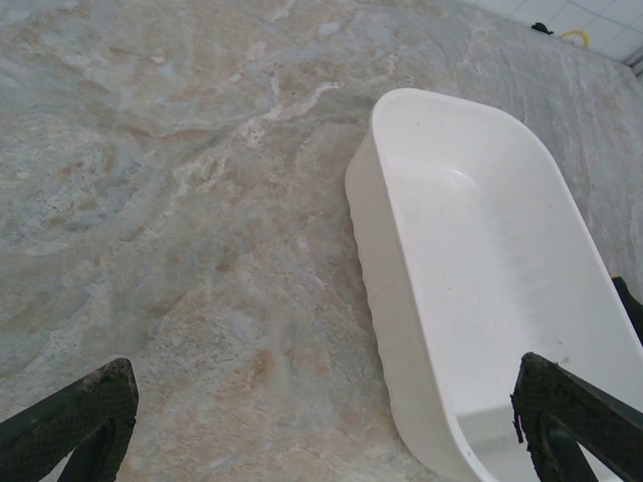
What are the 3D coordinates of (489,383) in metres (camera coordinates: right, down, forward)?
(0.114, 0.095, 0.264)

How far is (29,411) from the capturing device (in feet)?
0.223

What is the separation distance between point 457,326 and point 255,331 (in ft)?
0.469

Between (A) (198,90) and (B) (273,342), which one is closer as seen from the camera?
(B) (273,342)

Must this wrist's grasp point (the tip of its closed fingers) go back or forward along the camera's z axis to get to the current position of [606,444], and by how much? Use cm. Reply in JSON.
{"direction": "back", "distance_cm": 3.0}

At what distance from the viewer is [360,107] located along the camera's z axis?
33.8cm

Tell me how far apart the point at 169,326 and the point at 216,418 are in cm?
5.2

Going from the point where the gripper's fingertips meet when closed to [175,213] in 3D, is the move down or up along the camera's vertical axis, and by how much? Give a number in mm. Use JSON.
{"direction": "up", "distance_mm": 50}

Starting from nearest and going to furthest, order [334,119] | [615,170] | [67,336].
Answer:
[67,336], [334,119], [615,170]

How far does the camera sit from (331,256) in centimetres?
26.1

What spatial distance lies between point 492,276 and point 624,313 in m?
0.086

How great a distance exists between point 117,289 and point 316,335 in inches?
4.40

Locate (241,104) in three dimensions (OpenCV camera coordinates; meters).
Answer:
(-0.057, -0.101, 0.287)

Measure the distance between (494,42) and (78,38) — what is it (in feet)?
1.537

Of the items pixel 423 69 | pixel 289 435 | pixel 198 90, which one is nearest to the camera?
pixel 289 435

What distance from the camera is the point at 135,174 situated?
0.232 metres

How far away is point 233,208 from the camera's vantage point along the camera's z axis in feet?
0.812

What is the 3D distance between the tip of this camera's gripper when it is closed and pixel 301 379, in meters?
0.131

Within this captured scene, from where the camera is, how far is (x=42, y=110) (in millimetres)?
225

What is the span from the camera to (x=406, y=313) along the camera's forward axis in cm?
20.1

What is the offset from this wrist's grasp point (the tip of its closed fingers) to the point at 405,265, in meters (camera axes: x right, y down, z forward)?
(0.042, -0.021, 0.104)

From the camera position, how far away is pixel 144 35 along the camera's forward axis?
0.914 feet

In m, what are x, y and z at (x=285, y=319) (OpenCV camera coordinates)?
(-0.020, 0.045, 0.230)

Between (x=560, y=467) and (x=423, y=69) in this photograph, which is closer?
(x=560, y=467)

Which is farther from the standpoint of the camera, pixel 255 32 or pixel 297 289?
pixel 255 32

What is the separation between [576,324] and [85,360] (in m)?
0.302

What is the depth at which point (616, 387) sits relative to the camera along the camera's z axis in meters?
0.248
